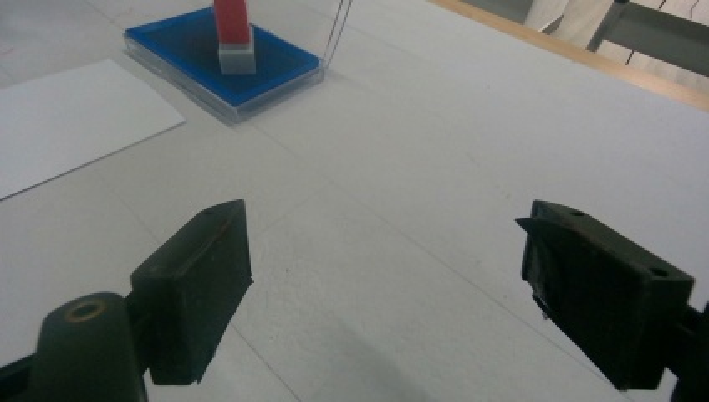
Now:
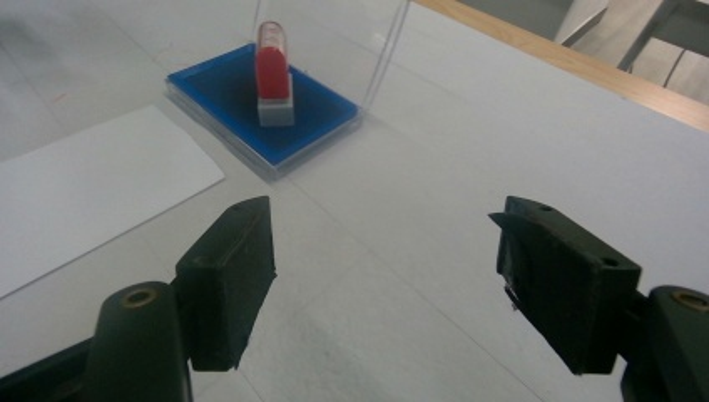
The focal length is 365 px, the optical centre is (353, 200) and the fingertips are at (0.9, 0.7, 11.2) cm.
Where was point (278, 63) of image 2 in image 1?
[239, 10]
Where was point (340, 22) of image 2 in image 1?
out of view
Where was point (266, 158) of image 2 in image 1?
[227, 100]
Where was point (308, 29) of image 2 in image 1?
out of view
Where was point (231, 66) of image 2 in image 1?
[192, 24]
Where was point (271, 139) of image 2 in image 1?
[232, 84]
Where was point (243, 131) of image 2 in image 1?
[203, 77]
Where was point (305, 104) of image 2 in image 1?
[266, 56]
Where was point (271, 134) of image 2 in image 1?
[233, 80]
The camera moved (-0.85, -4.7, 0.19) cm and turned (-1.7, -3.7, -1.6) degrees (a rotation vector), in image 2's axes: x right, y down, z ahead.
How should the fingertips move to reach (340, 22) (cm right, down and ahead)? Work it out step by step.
Match in image 1: out of view, so can't triangulate
Depth ≈ 29.0 cm
Right of the camera = (x − centre x) × depth / focal length = (340 − 353) × 29.0 / 365 = -1.0 cm
Down from the camera = (y − centre y) × depth / focal length = (22 − 200) × 29.0 / 365 = -14.1 cm
From the fingertips = (right, down, depth) − fingertips = (-1.0, -14.1, 29.0) − (0.9, 0.7, 11.2) = (-1.9, -14.8, 17.8) cm
Would closing now pinch that exact spot? no
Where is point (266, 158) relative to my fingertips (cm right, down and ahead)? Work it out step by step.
Match in image 1: (227, 100)
Lens distortion: small
Without the rotation = (227, 100) rotated by (1.7, 3.7, 1.6) degrees = (255, 87)
Disparity in y = 87 − 158 = -71 px
Pixels from centre = 87 − 200 = -113 px
Depth = (focal length × move down − pixels from centre × move ahead) / disparity = (365 × (-4.7) − (-113) × 0.19) / (-71) = (-1715.5 − (-21.47)) / (-71) = -1694.03 / (-71) = 23.9 cm
Right of the camera = (x − centre x) × depth / focal length = (266 − 353) × 23.9 / 365 = -5.7 cm
Down from the camera = (y − centre y) × depth / focal length = (158 − 200) × 23.9 / 365 = -2.8 cm
From the fingertips = (right, down, depth) − fingertips = (-5.7, -2.8, 23.9) − (0.9, 0.7, 11.2) = (-6.6, -3.5, 12.7) cm
Would closing now pinch that exact spot? no
